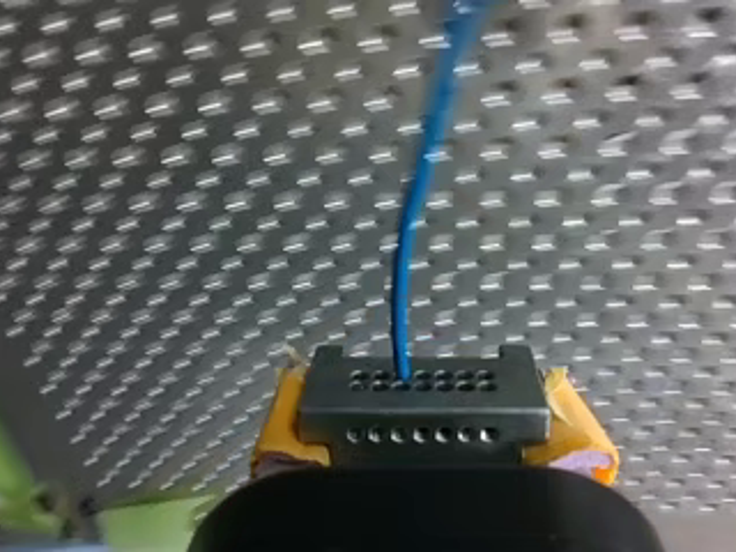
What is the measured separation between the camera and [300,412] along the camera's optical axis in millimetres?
113

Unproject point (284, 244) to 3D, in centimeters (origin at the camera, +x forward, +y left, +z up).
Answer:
(28.8, 3.4, 1.3)

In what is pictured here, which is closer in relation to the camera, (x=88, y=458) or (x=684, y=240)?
(x=684, y=240)

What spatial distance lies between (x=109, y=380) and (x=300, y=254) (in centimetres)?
14.0

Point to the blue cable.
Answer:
(410, 221)

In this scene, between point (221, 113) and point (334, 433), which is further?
point (221, 113)

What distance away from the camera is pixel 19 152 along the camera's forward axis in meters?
0.282

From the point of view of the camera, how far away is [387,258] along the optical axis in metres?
0.283

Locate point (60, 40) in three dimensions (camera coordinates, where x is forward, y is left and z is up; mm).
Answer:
(249, 105, 81)

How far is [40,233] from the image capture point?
306mm

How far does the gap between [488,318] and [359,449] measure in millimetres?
190

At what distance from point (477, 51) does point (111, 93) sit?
0.432 feet

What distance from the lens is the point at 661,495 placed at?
0.349 m

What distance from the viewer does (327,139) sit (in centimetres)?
25.4

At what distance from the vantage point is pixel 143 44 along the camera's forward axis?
0.245 meters

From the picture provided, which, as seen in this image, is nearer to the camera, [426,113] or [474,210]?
[426,113]

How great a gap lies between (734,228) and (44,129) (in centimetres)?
26.0

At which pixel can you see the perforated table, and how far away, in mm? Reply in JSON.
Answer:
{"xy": [704, 231], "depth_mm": 250}

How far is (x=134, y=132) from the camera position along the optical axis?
0.267 m
